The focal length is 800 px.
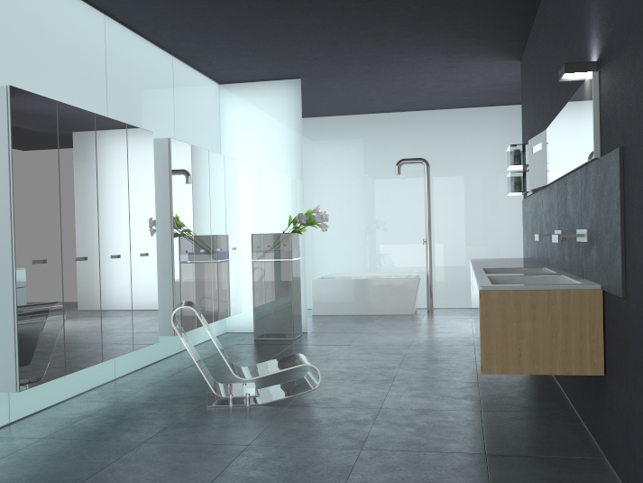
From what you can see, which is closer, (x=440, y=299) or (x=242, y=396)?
(x=242, y=396)

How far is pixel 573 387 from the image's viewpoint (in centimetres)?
654

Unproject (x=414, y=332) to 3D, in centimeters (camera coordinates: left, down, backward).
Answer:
(-134, 132, -1169)

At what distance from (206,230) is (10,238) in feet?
14.7

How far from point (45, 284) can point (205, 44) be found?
15.0ft

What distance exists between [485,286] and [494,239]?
33.8 ft

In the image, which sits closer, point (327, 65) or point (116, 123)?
point (116, 123)

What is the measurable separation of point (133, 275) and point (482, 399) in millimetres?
3463

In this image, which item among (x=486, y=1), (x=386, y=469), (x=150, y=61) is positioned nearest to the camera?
(x=386, y=469)

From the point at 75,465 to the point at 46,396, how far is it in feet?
6.35

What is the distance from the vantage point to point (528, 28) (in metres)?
9.51

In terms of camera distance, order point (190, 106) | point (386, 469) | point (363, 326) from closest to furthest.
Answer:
point (386, 469) < point (190, 106) < point (363, 326)

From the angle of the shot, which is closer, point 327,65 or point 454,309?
point 327,65

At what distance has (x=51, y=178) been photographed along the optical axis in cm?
620

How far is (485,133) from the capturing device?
15181mm

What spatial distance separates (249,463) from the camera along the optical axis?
5.03 m

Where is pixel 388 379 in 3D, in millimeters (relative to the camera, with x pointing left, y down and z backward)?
(-654, 1361, -7919)

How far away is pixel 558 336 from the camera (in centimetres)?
505

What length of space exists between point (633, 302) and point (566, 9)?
315cm

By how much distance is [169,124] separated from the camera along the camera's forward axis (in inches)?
391

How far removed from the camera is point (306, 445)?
17.9 ft

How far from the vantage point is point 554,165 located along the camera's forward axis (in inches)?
283

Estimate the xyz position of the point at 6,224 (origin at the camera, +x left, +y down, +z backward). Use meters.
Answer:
(2.27, -0.12, -5.65)
